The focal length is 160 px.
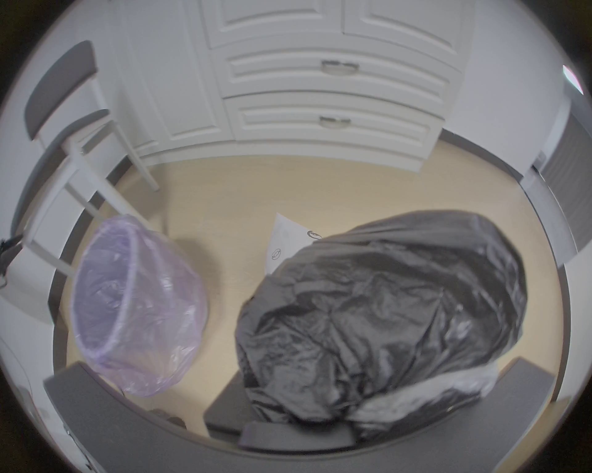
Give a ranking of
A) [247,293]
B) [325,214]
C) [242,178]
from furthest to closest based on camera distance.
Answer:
[242,178]
[325,214]
[247,293]

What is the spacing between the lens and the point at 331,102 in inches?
16.25

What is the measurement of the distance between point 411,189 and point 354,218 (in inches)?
11.88

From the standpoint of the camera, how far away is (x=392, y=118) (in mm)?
407

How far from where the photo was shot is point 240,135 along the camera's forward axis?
0.565 m

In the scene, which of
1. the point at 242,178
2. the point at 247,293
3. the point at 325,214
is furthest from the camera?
the point at 242,178

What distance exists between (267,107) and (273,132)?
0.101m

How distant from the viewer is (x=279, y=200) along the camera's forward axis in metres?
0.502

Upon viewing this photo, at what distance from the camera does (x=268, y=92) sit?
407mm

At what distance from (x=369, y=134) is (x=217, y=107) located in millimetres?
567

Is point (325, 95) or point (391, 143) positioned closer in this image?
point (325, 95)

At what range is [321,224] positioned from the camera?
0.445 meters

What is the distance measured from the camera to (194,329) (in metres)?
0.203

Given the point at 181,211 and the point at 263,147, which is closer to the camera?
the point at 181,211

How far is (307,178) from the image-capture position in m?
0.552

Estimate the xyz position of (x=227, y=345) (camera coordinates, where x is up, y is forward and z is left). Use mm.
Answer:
(-246, 300, 154)

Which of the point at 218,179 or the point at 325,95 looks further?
the point at 218,179

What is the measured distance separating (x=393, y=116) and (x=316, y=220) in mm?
445

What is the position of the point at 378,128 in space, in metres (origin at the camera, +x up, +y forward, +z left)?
(0.377, 0.452, -0.291)

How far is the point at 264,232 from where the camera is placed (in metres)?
0.443

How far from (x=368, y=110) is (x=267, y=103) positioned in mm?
338

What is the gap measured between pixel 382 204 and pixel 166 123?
3.132 ft

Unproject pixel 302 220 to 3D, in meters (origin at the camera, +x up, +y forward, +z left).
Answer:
(0.047, 0.458, -0.021)
